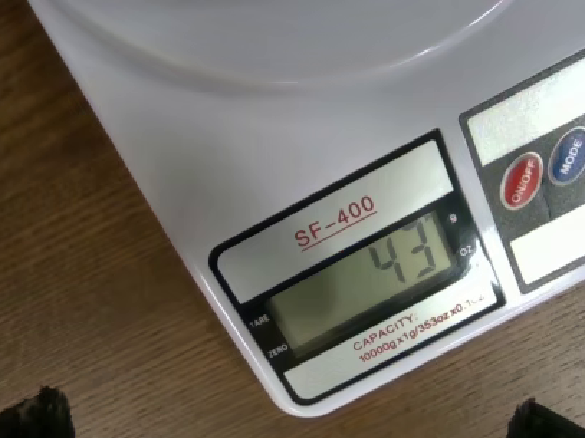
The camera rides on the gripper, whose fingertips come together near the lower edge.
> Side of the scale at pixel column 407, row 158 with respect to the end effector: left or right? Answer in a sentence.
Horizontally, the scale at pixel column 407, row 158 is offset from the gripper to the right.
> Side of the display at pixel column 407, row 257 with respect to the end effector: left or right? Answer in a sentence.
Horizontally, the display at pixel column 407, row 257 is offset from the gripper to the right.
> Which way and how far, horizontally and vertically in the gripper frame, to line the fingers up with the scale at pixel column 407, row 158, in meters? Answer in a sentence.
The alignment correction needed for the scale at pixel column 407, row 158 in the gripper's frame is 0.029 meters right and 0.043 meters up.
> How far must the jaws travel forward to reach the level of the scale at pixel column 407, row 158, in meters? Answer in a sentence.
The remaining forward travel before the fingers are even with the scale at pixel column 407, row 158 is 0.048 meters.
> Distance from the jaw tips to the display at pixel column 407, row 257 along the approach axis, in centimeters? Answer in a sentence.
The gripper's remaining advance to be level with the display at pixel column 407, row 257 is 4.5 centimeters.
